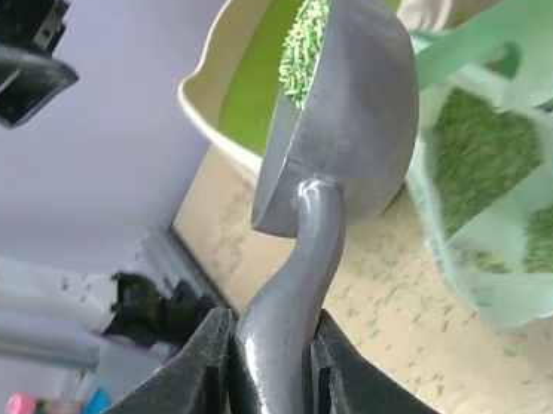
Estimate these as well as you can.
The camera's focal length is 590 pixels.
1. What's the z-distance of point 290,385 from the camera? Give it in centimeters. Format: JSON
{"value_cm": 11}
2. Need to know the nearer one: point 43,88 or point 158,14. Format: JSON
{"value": "point 43,88"}
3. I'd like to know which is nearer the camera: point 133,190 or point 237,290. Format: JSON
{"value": "point 237,290"}
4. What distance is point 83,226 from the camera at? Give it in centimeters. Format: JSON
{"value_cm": 103}
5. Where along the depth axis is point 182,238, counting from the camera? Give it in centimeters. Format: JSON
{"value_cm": 101}
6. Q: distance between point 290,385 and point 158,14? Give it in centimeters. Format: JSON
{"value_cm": 93}
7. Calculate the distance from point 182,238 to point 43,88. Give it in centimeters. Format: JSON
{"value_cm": 67}
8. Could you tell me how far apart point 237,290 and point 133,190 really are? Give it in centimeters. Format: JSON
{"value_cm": 34}
